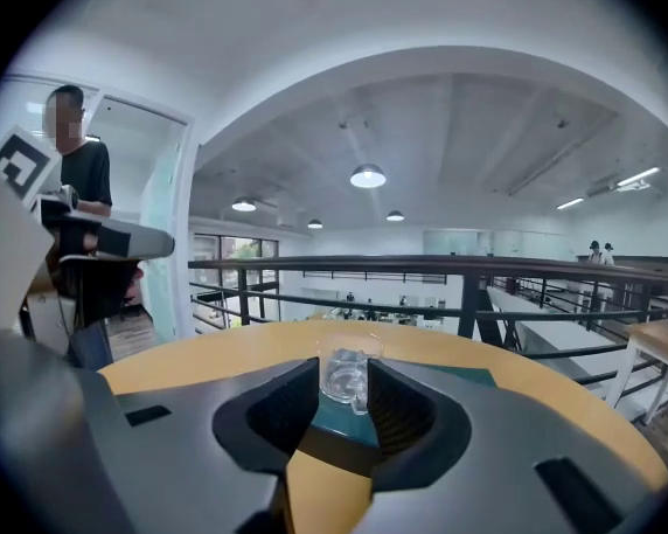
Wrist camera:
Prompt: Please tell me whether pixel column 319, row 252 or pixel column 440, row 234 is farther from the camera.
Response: Pixel column 319, row 252.

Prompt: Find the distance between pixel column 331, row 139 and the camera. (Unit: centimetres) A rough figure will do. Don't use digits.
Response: Three hundred five centimetres.

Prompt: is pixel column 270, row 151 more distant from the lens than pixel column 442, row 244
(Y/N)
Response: N.

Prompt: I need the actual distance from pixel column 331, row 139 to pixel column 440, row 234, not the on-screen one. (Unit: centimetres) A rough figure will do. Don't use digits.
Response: Four hundred seventy centimetres.

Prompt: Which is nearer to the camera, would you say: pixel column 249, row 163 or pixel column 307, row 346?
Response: Pixel column 307, row 346.

